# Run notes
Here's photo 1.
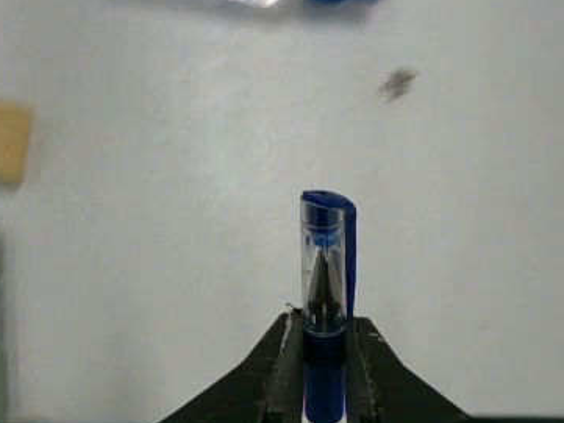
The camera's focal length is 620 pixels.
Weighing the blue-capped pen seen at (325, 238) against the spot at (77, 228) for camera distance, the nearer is the blue-capped pen seen at (325, 238).
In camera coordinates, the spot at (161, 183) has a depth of 11.5 in.
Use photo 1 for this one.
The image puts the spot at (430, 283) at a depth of 12.7 in.
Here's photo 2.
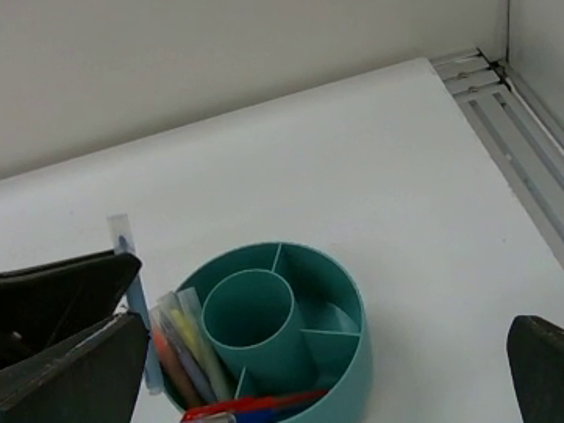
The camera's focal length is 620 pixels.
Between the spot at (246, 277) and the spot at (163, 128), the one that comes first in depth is the spot at (246, 277).
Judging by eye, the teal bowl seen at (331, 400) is 15.0 in from the camera.
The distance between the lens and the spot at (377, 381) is 18.6 in.
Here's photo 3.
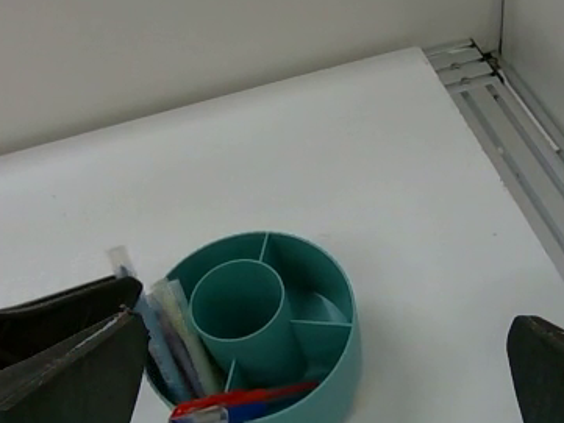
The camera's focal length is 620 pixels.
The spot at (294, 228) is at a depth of 22.7 in.
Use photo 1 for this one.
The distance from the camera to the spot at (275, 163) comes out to 12.1 in.
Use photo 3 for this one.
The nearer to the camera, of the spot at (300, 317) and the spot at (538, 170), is the spot at (300, 317).
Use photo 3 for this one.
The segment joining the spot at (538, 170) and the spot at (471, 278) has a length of 6.3 in.
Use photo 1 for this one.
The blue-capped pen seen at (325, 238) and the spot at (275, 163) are 7.2 in apart.
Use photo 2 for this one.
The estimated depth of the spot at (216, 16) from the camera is 25.9 in.
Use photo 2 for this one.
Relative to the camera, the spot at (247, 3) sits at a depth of 25.8 in.
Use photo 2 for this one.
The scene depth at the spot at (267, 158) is 26.4 in.
